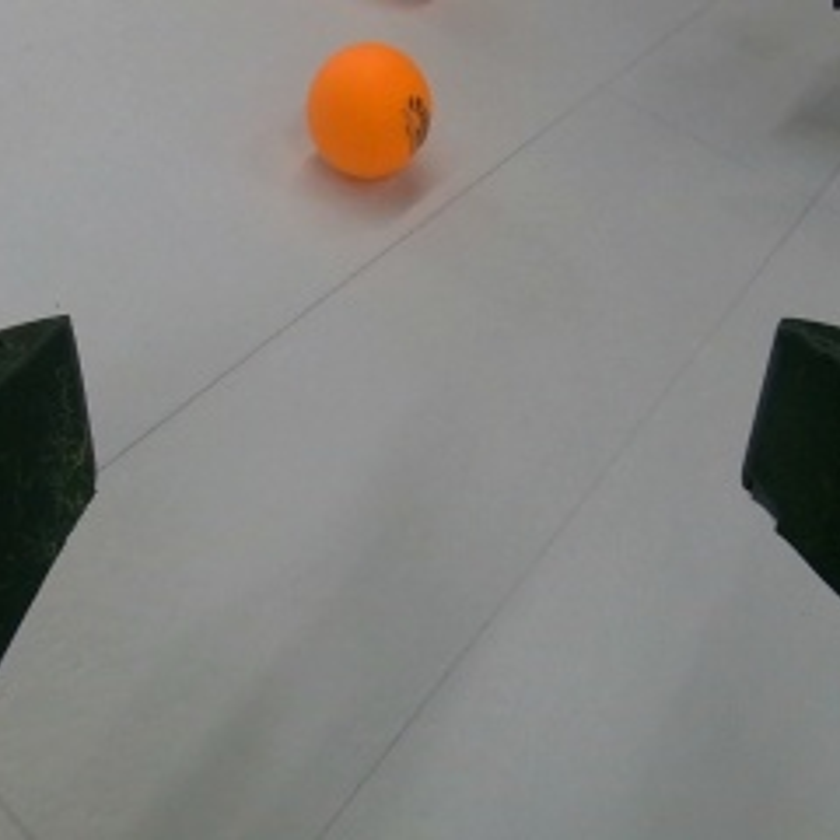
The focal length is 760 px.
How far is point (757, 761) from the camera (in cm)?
15.8
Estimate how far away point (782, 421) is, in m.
0.090
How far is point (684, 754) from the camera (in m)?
0.157
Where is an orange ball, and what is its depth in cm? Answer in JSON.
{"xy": [369, 106], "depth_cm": 22.5}
